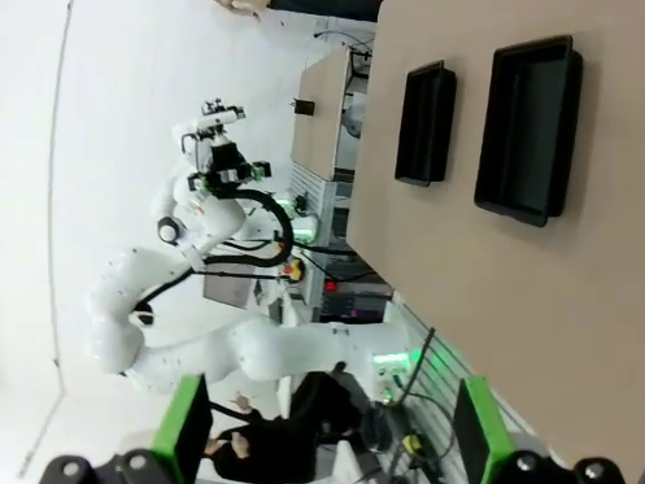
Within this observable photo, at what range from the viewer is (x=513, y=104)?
499 millimetres

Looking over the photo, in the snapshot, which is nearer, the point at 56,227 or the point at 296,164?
the point at 296,164

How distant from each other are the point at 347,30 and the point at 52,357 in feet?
11.980

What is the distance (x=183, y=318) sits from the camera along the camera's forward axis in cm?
356.9

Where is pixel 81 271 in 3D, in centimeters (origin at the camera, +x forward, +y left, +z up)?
(332.7, 190.5, -22.6)

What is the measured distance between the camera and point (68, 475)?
0.267ft

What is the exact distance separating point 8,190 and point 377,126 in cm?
324.1

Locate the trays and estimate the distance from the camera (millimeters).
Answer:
(532, 127), 467 millimeters

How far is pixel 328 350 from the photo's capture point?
97.5 centimetres

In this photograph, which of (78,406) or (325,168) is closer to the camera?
(325,168)

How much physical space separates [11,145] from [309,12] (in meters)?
2.443

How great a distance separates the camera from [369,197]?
1.001m

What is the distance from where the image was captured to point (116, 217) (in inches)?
130.87

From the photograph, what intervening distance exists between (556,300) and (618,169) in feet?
0.470

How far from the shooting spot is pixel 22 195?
3039 millimetres

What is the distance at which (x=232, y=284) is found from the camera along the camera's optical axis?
3239 millimetres

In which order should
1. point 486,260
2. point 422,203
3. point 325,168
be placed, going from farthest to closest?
point 325,168, point 422,203, point 486,260

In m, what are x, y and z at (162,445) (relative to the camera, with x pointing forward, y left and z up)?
(0.098, 0.038, -0.048)
